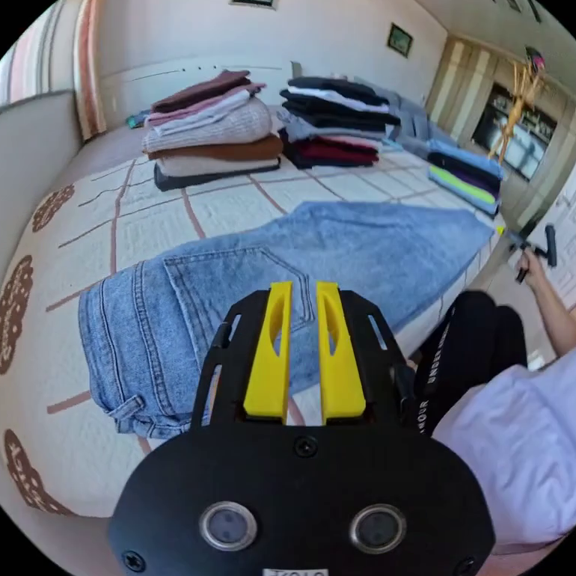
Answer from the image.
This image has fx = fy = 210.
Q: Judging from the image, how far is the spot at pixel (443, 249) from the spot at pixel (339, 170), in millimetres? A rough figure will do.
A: Roughly 537 millimeters.
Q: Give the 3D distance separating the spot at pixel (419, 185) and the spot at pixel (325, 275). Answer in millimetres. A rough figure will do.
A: Roughly 927 millimeters.
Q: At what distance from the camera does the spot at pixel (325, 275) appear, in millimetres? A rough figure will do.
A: Roughly 397 millimeters.
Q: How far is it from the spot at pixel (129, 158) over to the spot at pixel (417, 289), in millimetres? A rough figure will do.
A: Roughly 1348 millimeters.
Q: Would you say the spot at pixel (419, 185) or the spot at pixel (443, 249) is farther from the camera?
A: The spot at pixel (419, 185).
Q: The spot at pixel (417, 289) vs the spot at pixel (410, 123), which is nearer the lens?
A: The spot at pixel (417, 289).
